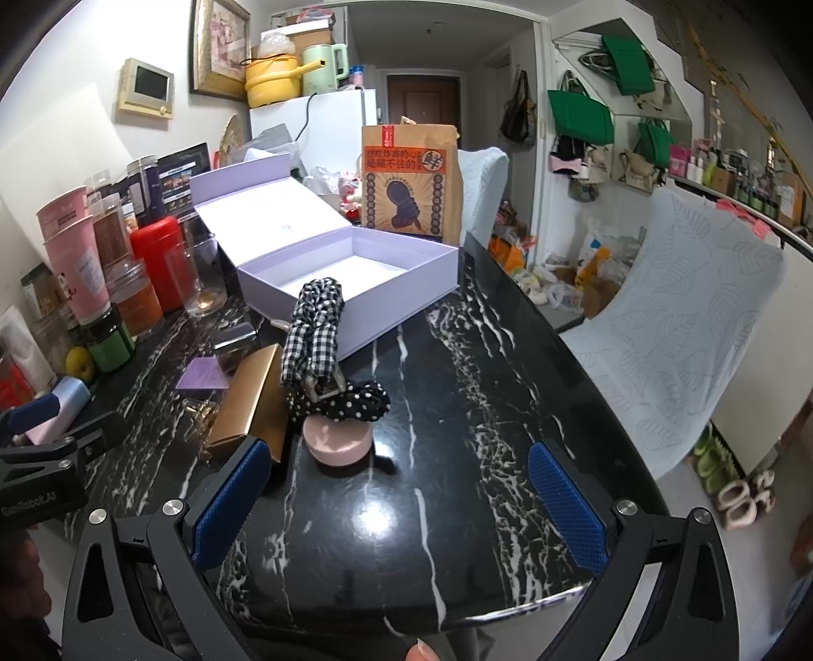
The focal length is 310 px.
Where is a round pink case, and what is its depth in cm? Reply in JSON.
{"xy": [338, 443], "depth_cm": 20.1}
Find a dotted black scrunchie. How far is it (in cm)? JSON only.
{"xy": [351, 402], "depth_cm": 19.8}
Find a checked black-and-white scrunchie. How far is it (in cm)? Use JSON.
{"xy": [306, 331], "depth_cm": 20.2}
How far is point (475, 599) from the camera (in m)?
0.129
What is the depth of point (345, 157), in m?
1.044
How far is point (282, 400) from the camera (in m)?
0.231
